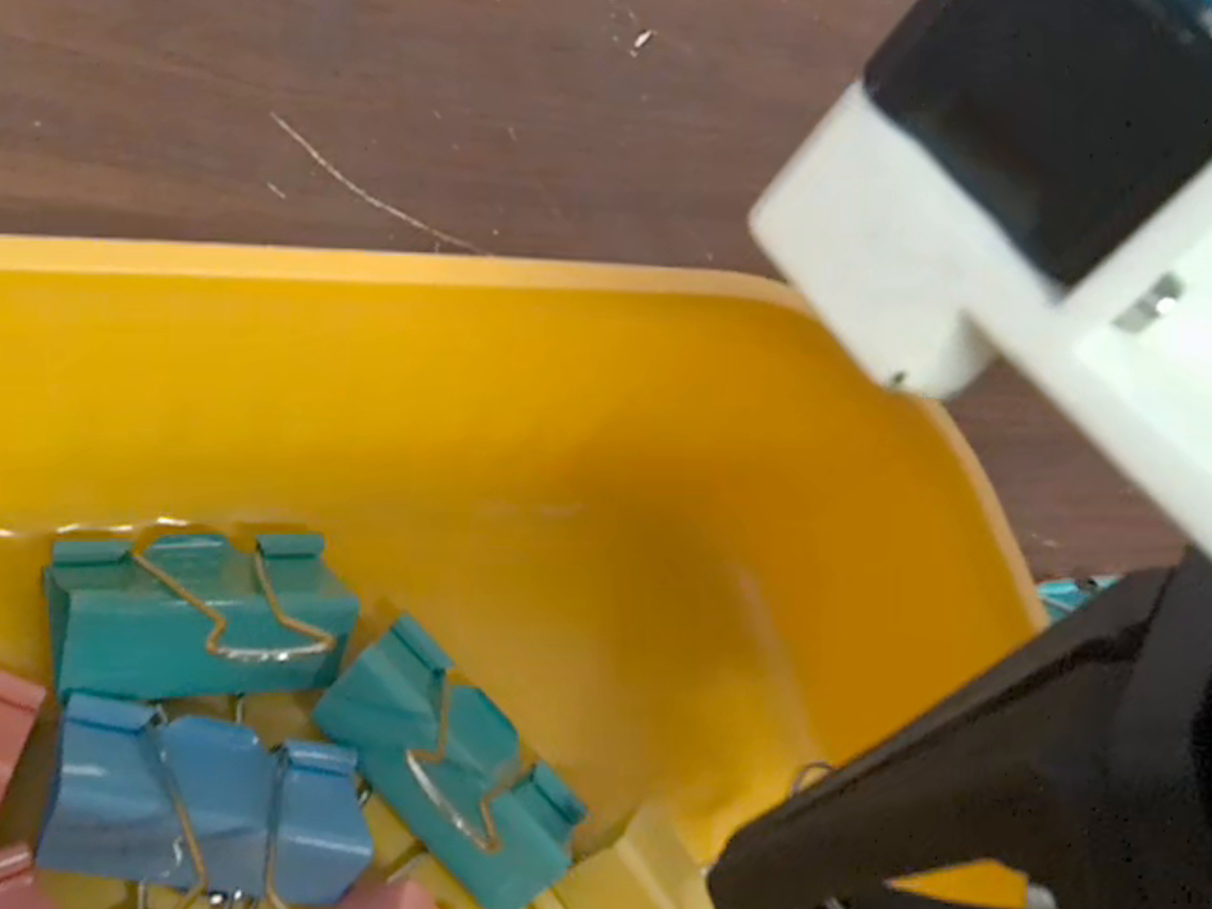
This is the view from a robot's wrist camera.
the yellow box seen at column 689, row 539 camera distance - 29cm
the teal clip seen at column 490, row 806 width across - 3cm
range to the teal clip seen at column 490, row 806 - 23cm
